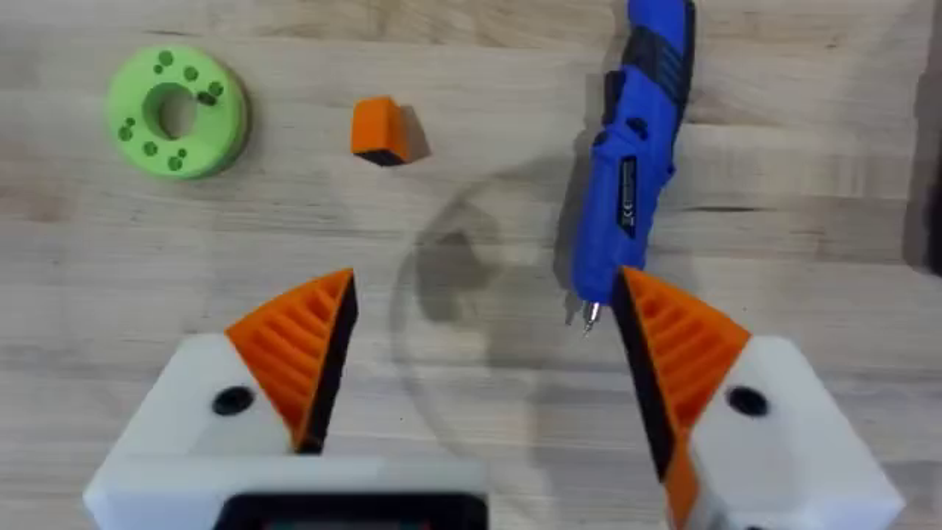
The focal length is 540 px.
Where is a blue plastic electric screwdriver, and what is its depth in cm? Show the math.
Pixel: (632, 140)
Opposite edges: (591, 155), (671, 172)
Apparent size = sqrt((671 - 591)^2 + (172 - 155)^2) = 82 px
Physical size ≈ 5.2 cm
Depth = focal length * physical size / apparent size = 540 * 5.2 / 82 = 34.2 cm
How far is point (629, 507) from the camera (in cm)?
39.7
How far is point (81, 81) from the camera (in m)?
0.379
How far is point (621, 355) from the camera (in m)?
0.388
